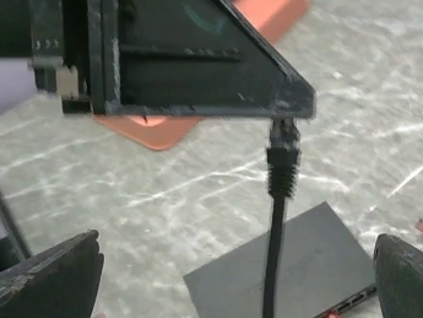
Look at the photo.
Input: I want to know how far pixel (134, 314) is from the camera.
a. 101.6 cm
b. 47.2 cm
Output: b
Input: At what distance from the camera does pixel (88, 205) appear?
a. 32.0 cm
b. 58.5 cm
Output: b
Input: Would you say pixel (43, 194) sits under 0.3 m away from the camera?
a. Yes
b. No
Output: b
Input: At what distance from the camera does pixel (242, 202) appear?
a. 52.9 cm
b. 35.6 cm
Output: a
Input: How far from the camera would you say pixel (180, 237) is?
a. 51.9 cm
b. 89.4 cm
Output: a
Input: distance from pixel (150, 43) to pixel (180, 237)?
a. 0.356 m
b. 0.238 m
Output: a
